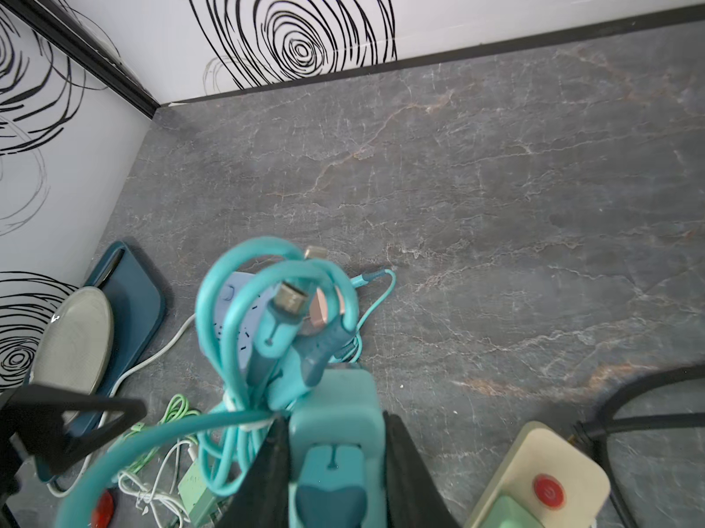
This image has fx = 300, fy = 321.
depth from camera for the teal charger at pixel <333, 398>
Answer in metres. About 0.084 metres
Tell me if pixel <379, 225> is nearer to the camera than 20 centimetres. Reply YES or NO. NO
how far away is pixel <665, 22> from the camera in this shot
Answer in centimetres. About 28.2 centimetres
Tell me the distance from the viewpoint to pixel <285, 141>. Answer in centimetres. About 42.7 centimetres
